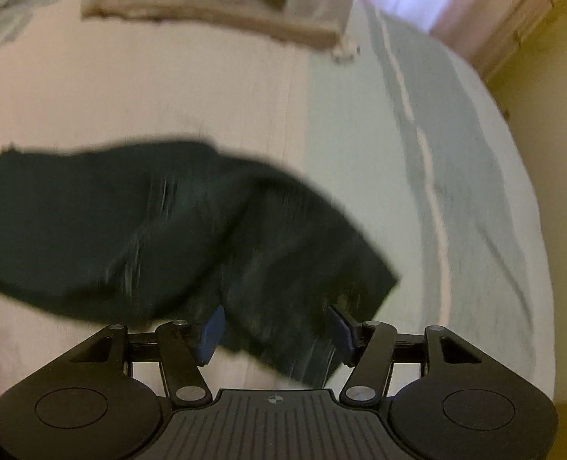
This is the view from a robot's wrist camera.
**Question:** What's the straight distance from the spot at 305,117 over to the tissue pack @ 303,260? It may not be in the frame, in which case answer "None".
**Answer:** None

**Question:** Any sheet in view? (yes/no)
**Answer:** yes

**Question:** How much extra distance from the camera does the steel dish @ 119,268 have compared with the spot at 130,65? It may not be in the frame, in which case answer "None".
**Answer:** None

